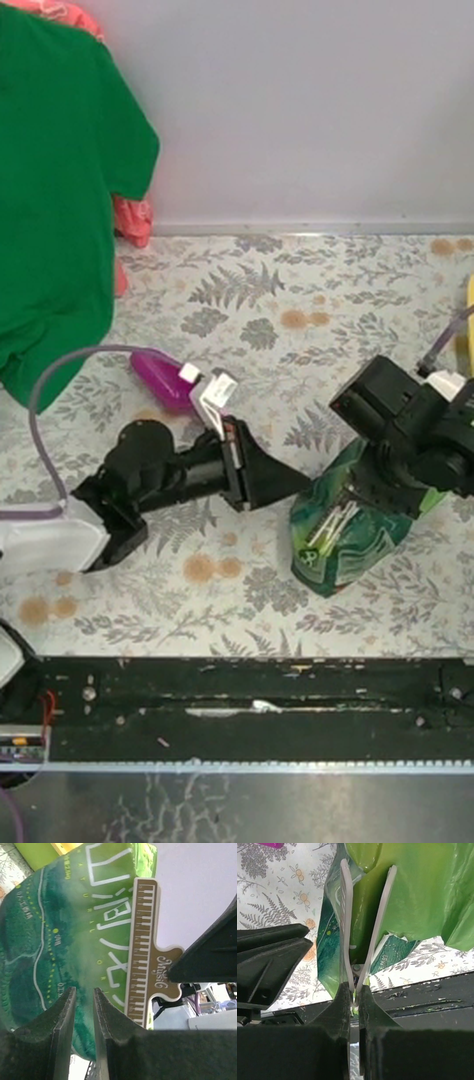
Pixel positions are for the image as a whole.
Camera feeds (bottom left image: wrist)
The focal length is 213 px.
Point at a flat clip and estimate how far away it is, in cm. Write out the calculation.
Location: (145, 948)
Edge pixels: (129, 952), (179, 956)
Span in pixels = sqrt((179 - 129)^2 + (956 - 952)^2) = 50 px
Actual span ≈ 4.1 cm
Depth = focal length * actual span / span in pixels = 213 * 4.1 / 50 = 17.5 cm
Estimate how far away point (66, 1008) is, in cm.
10.4
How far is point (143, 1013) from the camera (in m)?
0.166
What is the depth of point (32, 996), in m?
0.181
